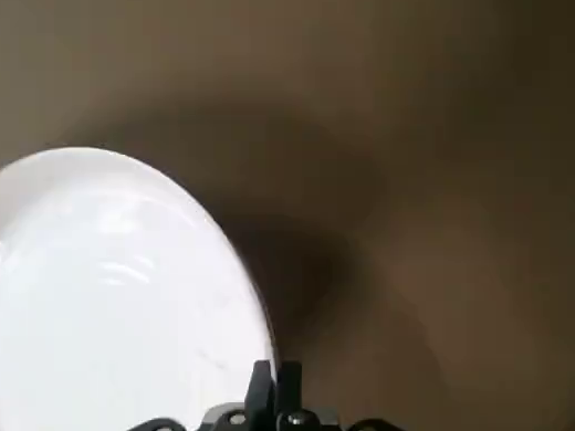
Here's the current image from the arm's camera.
Question: distance from camera to the white plate at (x=91, y=307)? Reply in plain English.
Answer: Looking through the camera, the white plate at (x=91, y=307) is about 0.188m away.

Question: Find the real distance, not the image one, between the white plate at (x=91, y=307) and pixel (x=518, y=296). Reply in plain English.
Answer: The actual distance between the white plate at (x=91, y=307) and pixel (x=518, y=296) is close to 0.214m.

Question: Measure pixel (x=209, y=55) to pixel (x=160, y=359), straight line. Reply in plain English.
Answer: The vector from pixel (x=209, y=55) to pixel (x=160, y=359) has a length of 0.142m.

